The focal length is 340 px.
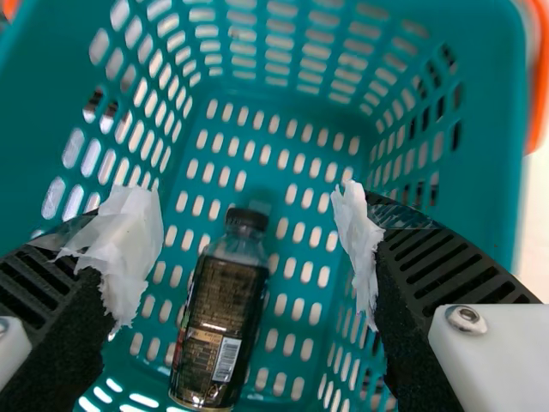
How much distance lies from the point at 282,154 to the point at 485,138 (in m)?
0.21

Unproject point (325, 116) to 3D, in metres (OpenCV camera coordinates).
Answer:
(0.056, -0.093, 0.370)

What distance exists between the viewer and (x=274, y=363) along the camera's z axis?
1.078ft

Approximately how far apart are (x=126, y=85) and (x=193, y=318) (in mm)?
191

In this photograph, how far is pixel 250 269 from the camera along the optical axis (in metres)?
0.28

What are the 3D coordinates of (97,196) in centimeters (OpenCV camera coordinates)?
(-13.7, -0.3, 25.8)

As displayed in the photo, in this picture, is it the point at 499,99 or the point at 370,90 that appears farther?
the point at 370,90

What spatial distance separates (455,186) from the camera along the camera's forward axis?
19.9 cm

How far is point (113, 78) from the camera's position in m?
0.25

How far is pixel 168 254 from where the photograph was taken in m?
0.34

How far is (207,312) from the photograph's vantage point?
0.26m

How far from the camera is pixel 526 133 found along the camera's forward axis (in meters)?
0.17

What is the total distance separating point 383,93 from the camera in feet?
1.00

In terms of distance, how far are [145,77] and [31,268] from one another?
0.765 feet

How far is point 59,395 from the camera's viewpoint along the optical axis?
0.08m

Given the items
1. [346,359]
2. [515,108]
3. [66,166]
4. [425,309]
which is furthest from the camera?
[346,359]

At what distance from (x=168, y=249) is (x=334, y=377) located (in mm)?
200

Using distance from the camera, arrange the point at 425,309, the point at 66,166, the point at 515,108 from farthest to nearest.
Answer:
the point at 66,166
the point at 515,108
the point at 425,309

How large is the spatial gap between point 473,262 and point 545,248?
0.28 meters

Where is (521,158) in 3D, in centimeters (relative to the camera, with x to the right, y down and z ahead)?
(12.0, -2.1, 16.1)

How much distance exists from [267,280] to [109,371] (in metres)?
0.17

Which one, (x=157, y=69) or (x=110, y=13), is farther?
(x=157, y=69)
